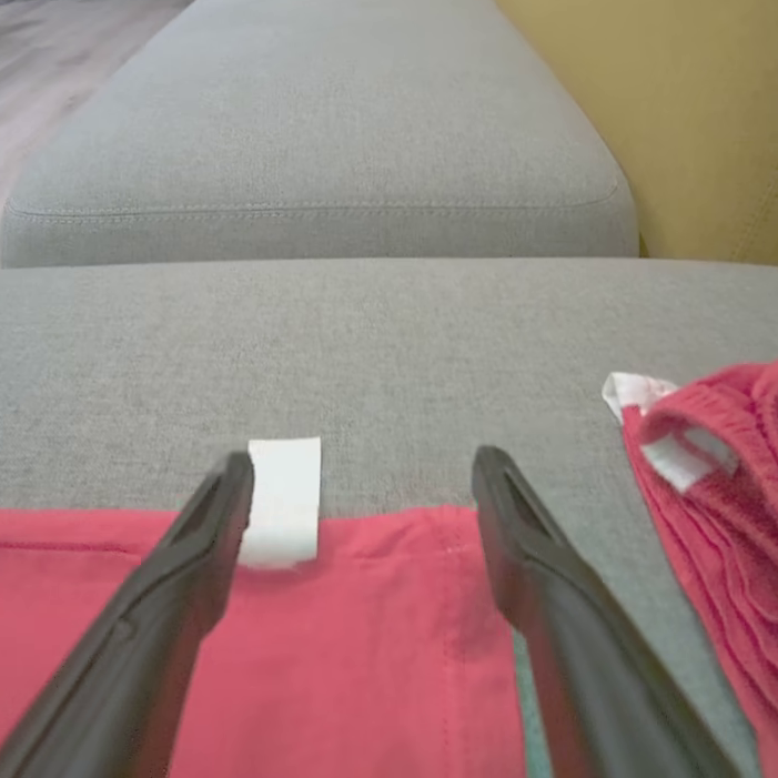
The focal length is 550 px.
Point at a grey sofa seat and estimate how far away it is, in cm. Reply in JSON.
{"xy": [341, 119], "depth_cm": 46.2}
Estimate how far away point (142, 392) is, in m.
0.208
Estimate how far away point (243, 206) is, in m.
0.419
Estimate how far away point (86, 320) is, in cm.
25.1
